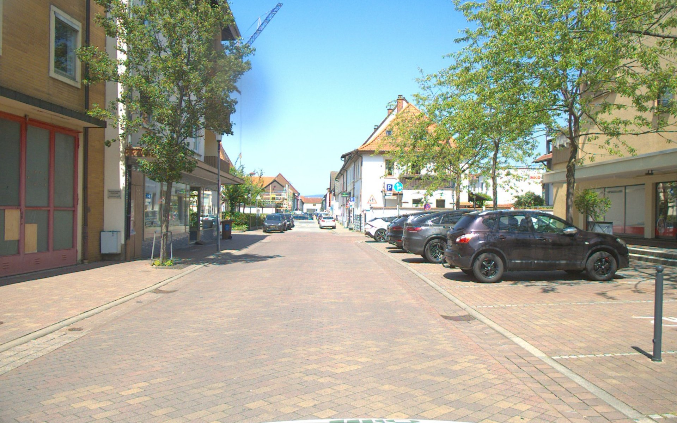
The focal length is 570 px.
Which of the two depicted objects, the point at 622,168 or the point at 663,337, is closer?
the point at 663,337

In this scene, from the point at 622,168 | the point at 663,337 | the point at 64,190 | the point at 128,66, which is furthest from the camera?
the point at 622,168

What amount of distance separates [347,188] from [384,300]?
60.6 metres

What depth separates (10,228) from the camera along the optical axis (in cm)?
1264

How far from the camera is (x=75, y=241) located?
15.3m

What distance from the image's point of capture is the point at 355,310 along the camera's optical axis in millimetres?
9329

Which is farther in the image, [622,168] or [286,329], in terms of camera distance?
[622,168]

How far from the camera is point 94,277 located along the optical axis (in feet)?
42.9

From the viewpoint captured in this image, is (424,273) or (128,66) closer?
(424,273)

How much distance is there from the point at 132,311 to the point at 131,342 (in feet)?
9.56

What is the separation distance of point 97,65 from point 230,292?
8087 mm

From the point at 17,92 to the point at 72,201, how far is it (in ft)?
10.7

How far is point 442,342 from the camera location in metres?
7.04

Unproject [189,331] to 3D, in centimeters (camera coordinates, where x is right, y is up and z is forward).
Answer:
(-198, -152, 732)

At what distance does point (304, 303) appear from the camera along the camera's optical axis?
376 inches

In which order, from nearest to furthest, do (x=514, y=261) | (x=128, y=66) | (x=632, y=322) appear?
1. (x=632, y=322)
2. (x=514, y=261)
3. (x=128, y=66)

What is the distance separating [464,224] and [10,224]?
10.4 meters

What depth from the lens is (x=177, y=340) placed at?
22.6 feet

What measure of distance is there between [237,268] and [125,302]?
19.7 ft

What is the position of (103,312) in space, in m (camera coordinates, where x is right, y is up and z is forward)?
(-3.84, -1.59, 9.09)

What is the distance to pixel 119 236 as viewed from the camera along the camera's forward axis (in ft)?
55.2

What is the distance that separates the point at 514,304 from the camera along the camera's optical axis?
32.9ft

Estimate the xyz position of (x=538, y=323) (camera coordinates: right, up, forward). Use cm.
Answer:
(282, -161, 828)
